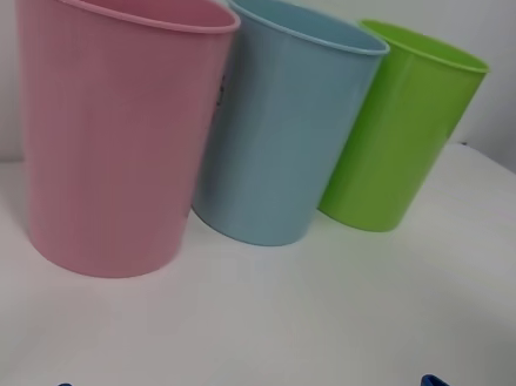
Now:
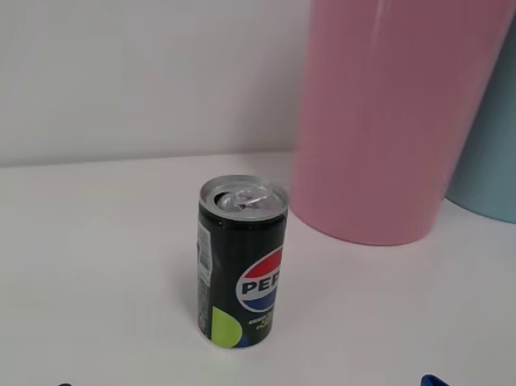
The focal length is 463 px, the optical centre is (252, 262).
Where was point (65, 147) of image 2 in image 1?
out of view
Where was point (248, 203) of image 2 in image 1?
out of view
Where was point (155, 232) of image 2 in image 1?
out of view
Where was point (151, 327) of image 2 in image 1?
out of view
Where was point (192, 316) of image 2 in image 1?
out of view
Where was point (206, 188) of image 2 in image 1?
out of view
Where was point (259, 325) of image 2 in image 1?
out of view
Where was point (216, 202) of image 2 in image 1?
out of view
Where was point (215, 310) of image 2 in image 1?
out of view
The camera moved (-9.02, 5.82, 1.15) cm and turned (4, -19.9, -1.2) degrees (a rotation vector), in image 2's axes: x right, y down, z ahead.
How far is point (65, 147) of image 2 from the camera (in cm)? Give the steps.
Same point in image 1: out of view, so can't triangulate
Estimated depth ≈ 51.7 cm
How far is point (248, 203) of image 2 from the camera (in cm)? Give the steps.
Same point in image 1: out of view, so can't triangulate
Estimated depth ≈ 26.4 cm
